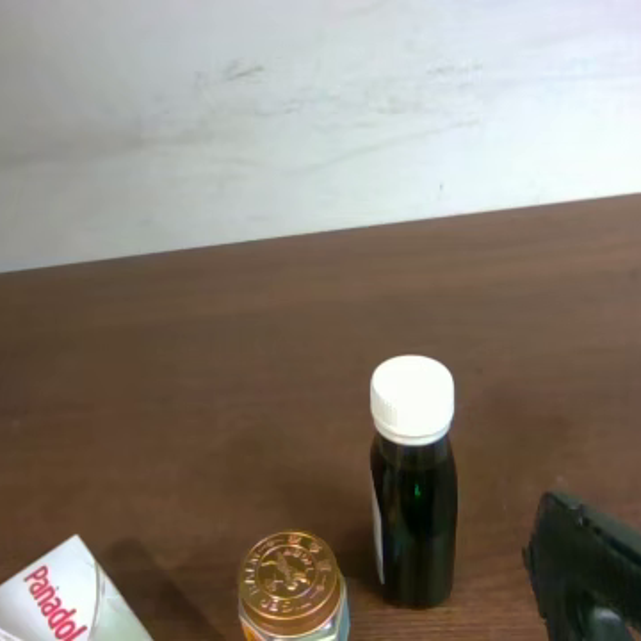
A tight bounding box around the white cap at (412, 397) must grow to also include the gold-capped jar at (291, 584). Which side edge has to be pushed outward, the left or right one? left
Moving from the gold-capped jar at (291, 584) to the white cap at (412, 397), does the horizontal pixel coordinate increase? yes
